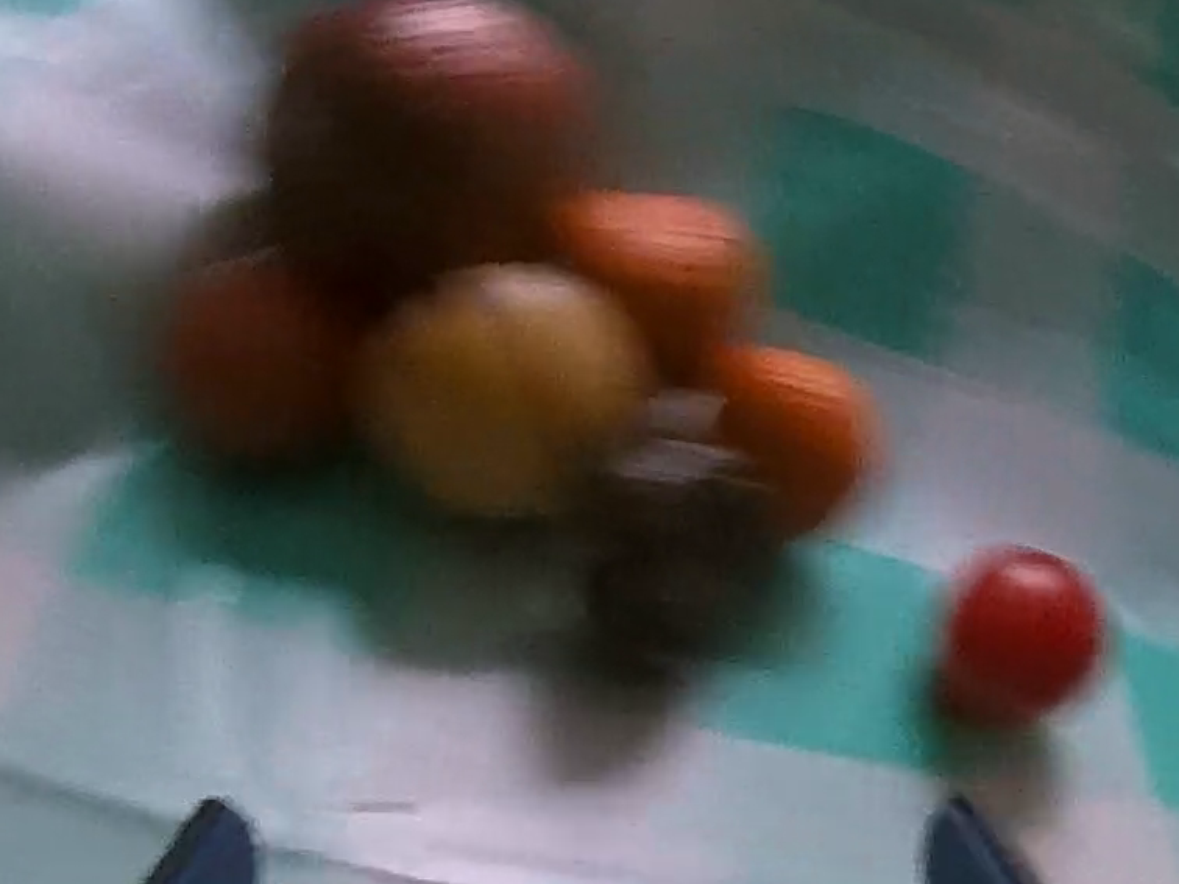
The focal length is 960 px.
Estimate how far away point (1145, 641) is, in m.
0.225
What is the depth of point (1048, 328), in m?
0.237
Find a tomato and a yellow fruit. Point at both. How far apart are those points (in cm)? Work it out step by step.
Tomato: at (1019, 619), depth ≈ 17.0 cm
Yellow fruit: at (499, 387), depth ≈ 14.7 cm
Difference in the image plane ≈ 10.3 cm
Depth difference = 17.0 − 14.7 = 2.3 cm
Straight-line distance = √(difference in the image plane² + depth difference²) = √(10.3² + 2.3²) = 10.6 cm
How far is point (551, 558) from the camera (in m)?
0.177
